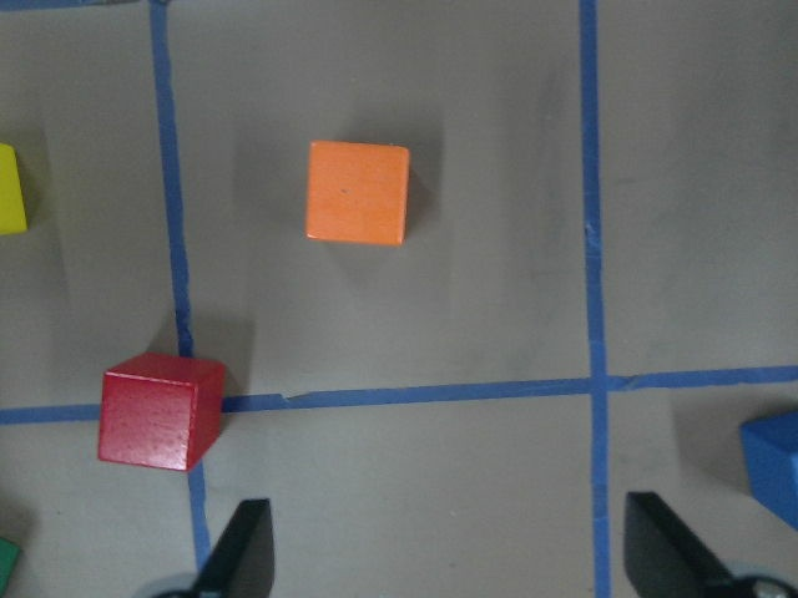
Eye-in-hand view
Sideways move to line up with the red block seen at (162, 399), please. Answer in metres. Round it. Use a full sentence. The left-right offset of the red block seen at (162, 399) with respect to the end effector is 0.14 metres left.
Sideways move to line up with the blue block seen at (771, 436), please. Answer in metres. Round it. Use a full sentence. The left-right offset of the blue block seen at (771, 436) with respect to the end effector is 0.20 metres right.
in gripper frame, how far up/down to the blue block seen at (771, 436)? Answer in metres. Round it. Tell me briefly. Shift 0.04 metres down.
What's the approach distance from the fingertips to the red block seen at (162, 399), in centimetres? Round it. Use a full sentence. Projected onto the approach axis, the distance from the fingertips to the red block seen at (162, 399) comes to 14 centimetres.
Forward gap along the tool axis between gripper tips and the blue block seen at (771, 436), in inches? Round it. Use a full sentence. The fingertips would come level with the blue block seen at (771, 436) after a forward move of 7 inches.
